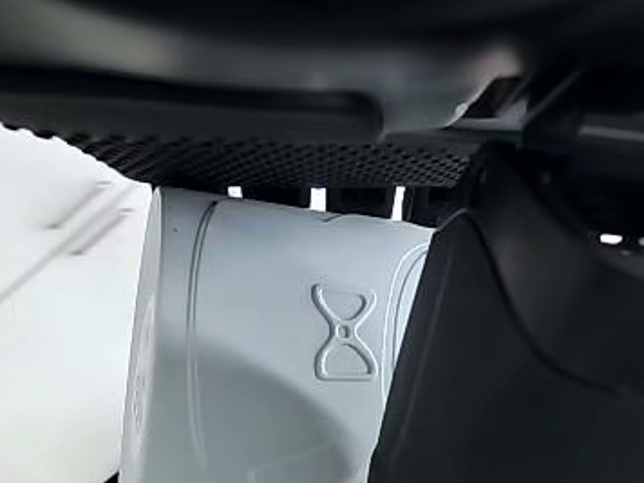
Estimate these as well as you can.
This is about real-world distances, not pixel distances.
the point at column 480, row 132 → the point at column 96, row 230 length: 107 cm.
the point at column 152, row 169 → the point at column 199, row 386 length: 4 cm.
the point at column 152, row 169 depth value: 9 cm.
